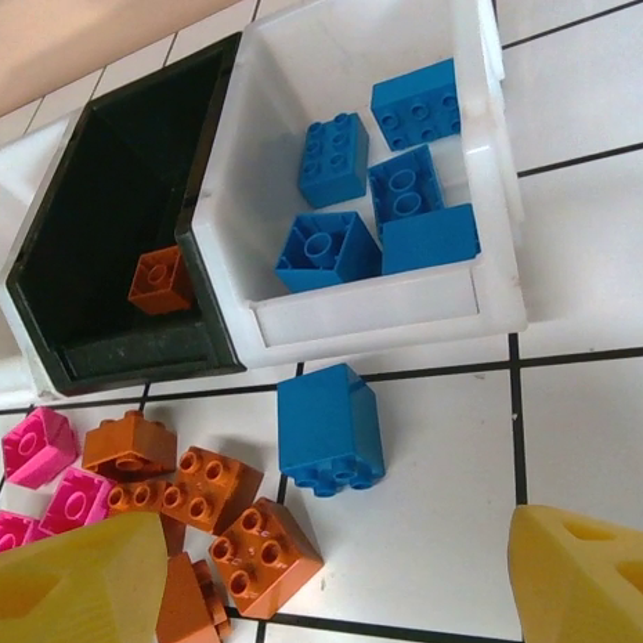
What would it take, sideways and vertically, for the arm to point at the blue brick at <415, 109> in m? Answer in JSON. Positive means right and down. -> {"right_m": 0.045, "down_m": -0.053}
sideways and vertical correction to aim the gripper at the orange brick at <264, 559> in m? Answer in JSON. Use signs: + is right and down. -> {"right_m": -0.023, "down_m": 0.091}
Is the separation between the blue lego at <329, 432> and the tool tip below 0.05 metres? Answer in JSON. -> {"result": false}
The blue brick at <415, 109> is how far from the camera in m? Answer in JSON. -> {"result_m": 0.278}
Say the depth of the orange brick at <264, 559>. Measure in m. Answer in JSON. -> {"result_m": 0.202}
